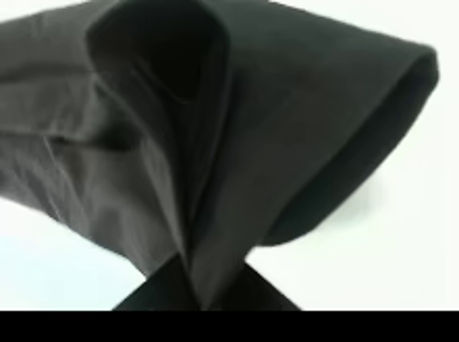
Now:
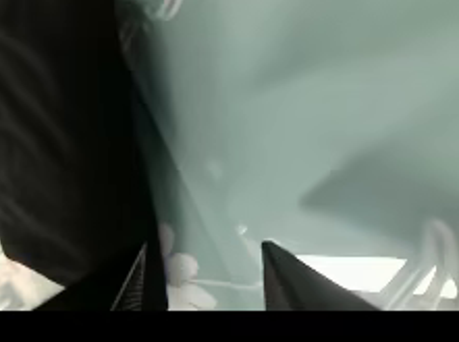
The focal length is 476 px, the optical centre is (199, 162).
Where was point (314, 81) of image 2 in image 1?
out of view
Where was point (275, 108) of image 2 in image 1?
out of view
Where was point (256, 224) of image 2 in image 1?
out of view
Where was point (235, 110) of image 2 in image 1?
out of view
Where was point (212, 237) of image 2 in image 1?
out of view
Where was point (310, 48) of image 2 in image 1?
out of view
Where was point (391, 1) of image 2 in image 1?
out of view
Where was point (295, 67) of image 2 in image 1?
out of view
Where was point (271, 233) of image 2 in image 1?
out of view
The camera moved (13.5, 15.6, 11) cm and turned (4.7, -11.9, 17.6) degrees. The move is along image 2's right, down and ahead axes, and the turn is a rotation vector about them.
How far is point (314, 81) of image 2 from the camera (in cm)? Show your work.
Match in image 1: out of view, so can't triangulate
Estimated depth ≈ 14.7 cm
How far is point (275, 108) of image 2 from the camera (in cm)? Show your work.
Match in image 1: out of view, so can't triangulate
Estimated depth ≈ 16.3 cm
